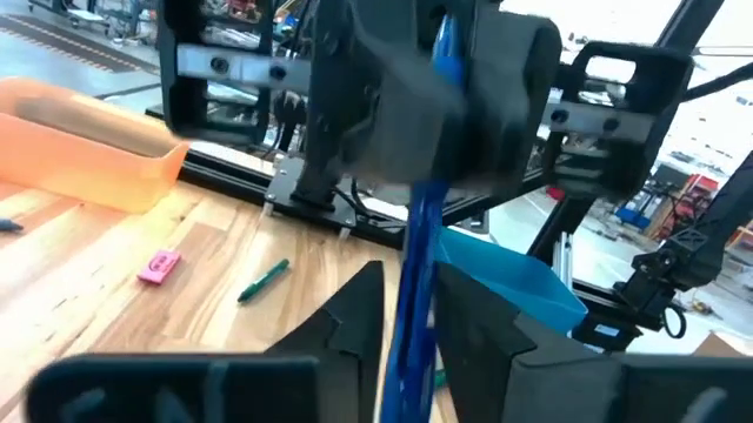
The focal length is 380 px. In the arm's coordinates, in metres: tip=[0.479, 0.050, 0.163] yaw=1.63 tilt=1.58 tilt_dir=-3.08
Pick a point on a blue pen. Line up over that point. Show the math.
Blue pen: pixel (408, 377)
Going straight down, the gripper lands at: (414, 281)
Error right in the picture ≈ 0.007 m
Error up in the picture ≈ -0.013 m
Picture right, in the arm's axes = (cos(yaw), sin(yaw)) = (cos(1.63), sin(1.63)) = (-0.059, 0.998)
Picture up, in the arm's axes = (-sin(yaw), cos(yaw)) = (-0.998, -0.059)
Move = error right · picture right + error up · picture up = 0.007 · (-0.059, 0.998) + (-0.013) · (-0.998, -0.059) = (0.013, 0.008) m
New position = tip + move = (0.479, 0.050) + (0.013, 0.008) = (0.492, 0.058) m
Length of the move = √(0.013² + 0.008²) = 0.015 m
Lined up before the move (within 0.02 m)? 0.015 < 0.02, so yes
